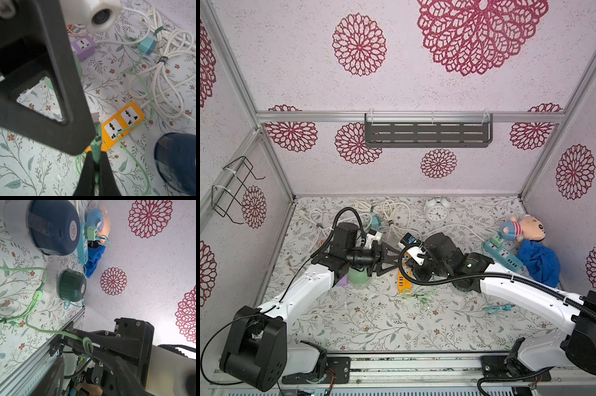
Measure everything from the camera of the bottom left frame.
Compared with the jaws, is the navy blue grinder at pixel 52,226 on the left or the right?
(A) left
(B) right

A

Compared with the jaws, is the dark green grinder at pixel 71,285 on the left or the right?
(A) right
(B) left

B

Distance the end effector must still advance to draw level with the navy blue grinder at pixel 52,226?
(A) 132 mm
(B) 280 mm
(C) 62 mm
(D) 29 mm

A

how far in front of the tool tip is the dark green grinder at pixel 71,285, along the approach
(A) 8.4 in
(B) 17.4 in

A

